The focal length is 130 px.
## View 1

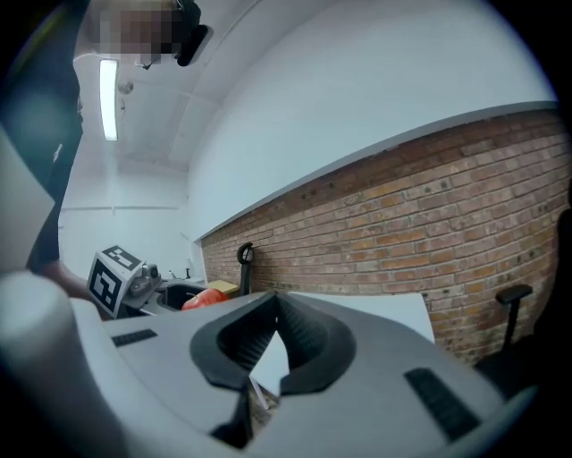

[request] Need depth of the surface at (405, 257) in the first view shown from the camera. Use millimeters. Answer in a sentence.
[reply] The depth is 467 mm.
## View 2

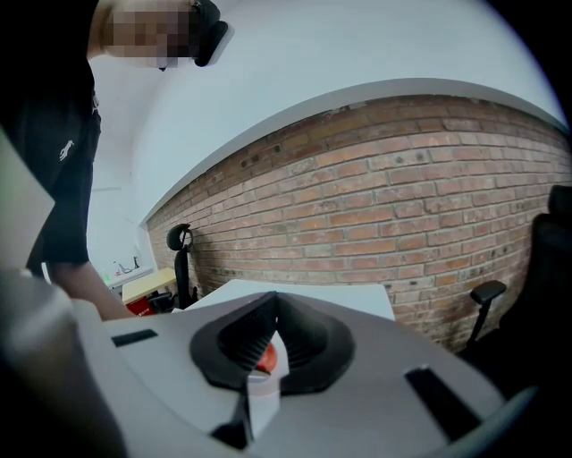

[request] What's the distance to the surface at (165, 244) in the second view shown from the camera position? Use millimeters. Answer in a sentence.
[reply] It's about 1158 mm away.
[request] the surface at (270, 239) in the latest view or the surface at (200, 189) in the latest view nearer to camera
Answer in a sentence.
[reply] Pretty sure it's the surface at (270, 239) in the latest view.
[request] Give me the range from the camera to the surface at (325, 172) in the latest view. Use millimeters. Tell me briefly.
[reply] Estimated at 457 mm.
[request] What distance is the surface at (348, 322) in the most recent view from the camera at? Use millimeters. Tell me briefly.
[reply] Looks like 60 mm.
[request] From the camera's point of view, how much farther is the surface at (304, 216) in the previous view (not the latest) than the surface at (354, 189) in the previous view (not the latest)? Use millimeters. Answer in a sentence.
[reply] It's 187 mm deeper.
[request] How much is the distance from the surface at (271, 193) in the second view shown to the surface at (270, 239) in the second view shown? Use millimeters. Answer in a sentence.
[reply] It comes to 203 mm.
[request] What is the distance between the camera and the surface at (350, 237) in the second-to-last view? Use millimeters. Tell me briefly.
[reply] Roughly 632 mm.
